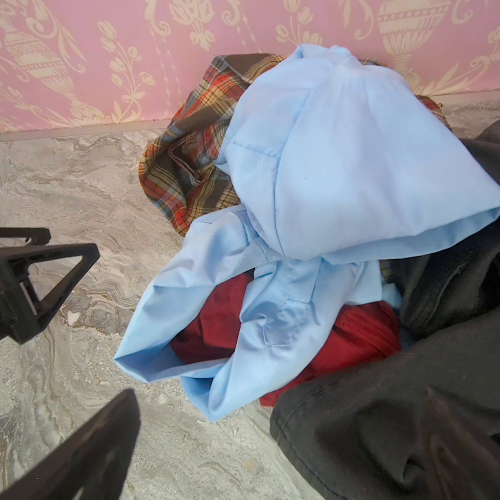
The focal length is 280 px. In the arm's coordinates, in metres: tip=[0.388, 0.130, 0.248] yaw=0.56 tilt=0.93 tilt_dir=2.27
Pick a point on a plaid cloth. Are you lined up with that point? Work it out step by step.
Plaid cloth: pixel (184, 184)
Going straight down, the gripper lands at: (303, 396)
Gap right in the picture ~ -0.154 m
Gap up in the picture ~ 0.243 m
Picture right, in the arm's axes = (cos(yaw), sin(yaw)) = (cos(0.56), sin(0.56)) = (0.847, 0.531)
Picture up, in the arm's axes = (-sin(yaw), cos(yaw)) = (-0.531, 0.847)
Move = gap right * picture right + gap up * picture up = -0.154 * (0.847, 0.531) + 0.243 * (-0.531, 0.847) = (-0.259, 0.124) m
New position = tip + move = (0.388, 0.130) + (-0.259, 0.124) = (0.129, 0.254) m
Distance to move = sqrt((-0.259)**2 + 0.124**2) = 0.287 m
Lined up (within 0.02 m)? 0.287 >= 0.02, so no
